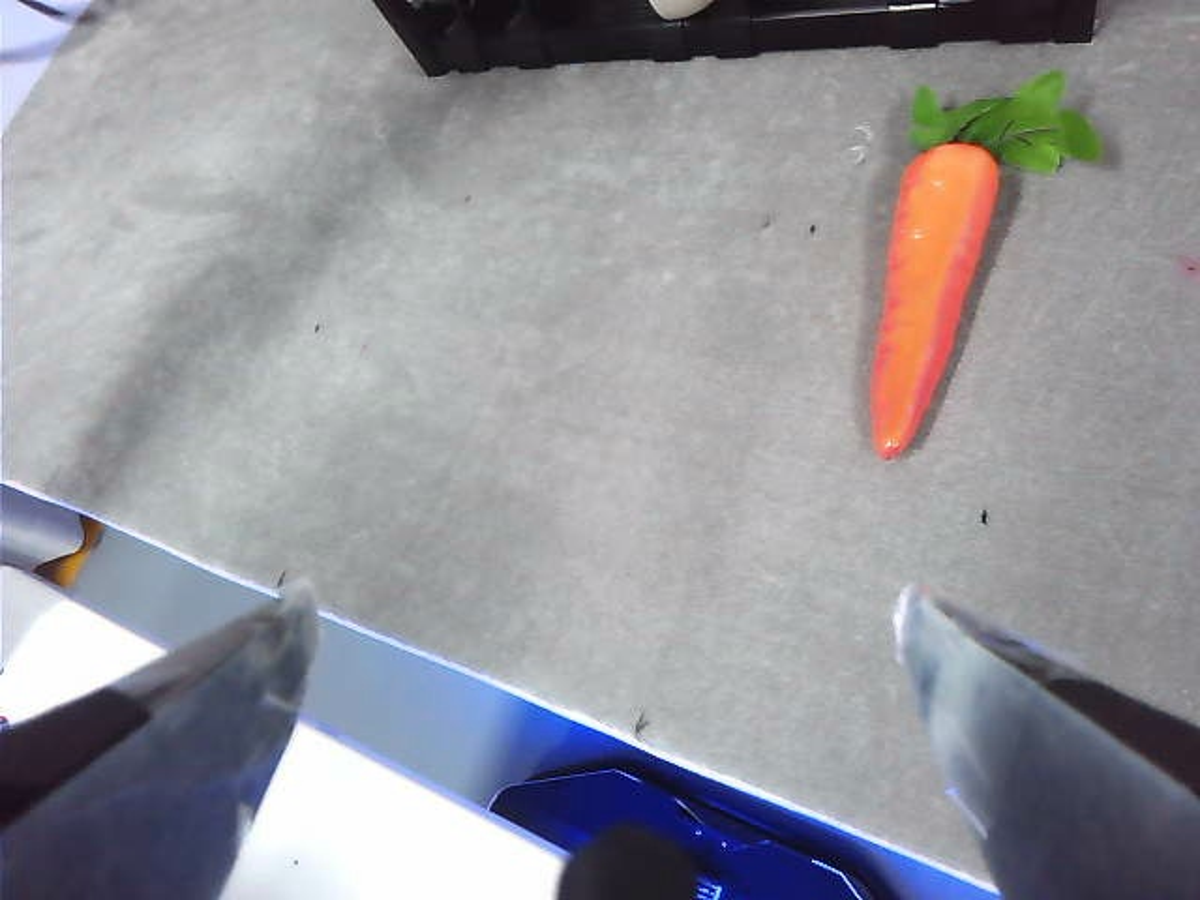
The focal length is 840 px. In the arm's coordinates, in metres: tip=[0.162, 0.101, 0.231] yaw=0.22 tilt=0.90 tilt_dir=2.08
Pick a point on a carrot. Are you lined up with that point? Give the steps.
Carrot: at (1022, 130)
Spot straight below the gripper: (810, 775)
Gap right in the image ≈ 0.122 m
Gap up in the image ≈ 0.258 m
Image right, in the arm's axes = (cos(yaw), sin(yaw)) = (cos(0.22), sin(0.22)) = (0.976, 0.218)
Image up, in the arm's axes = (-sin(yaw), cos(yaw)) = (-0.218, 0.976)
Move = gap right × image right + gap up × image up = 0.122 × (0.976, 0.218) + 0.258 × (-0.218, 0.976) = (0.063, 0.278) m
Target = tip + move = (0.162, 0.101) + (0.063, 0.278) = (0.225, 0.379) m
Distance to move = √(0.063² + 0.278²) = 0.285 m
Lined up (within 0.02 m)? 0.285 ≥ 0.02, so no
